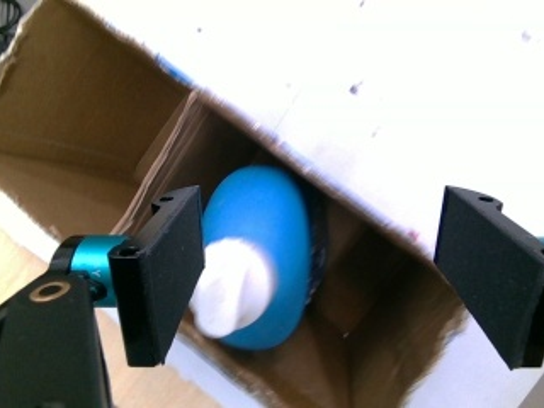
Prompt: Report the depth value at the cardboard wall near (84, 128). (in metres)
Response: 0.264

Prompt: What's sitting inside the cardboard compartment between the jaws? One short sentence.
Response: A blue bottle with a white cap is in the compartment.

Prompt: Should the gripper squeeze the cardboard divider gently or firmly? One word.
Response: Gently

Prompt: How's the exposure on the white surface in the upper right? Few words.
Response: Overexposed, nearly blown out

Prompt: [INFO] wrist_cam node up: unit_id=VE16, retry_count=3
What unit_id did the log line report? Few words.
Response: VE16

